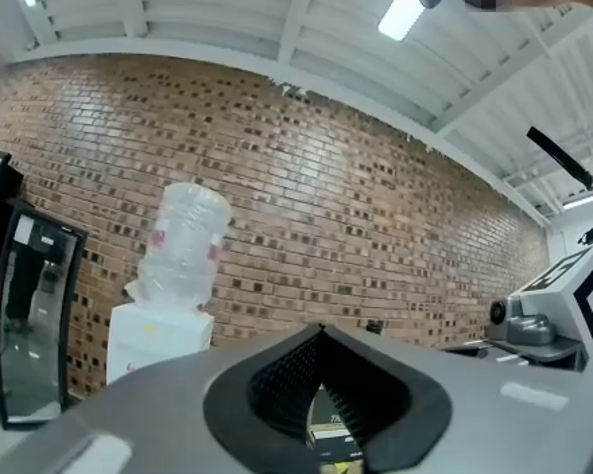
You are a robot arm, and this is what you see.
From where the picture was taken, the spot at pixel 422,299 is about 47.1 inches away.
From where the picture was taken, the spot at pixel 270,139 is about 46.2 inches away.
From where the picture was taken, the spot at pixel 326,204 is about 46.2 inches away.
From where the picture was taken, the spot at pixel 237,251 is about 39.7 inches away.
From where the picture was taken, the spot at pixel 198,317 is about 25.8 inches away.
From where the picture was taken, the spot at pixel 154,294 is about 22.9 inches away.
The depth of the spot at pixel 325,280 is 42.4 inches.
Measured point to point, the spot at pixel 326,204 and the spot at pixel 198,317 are 34.3 inches apart.
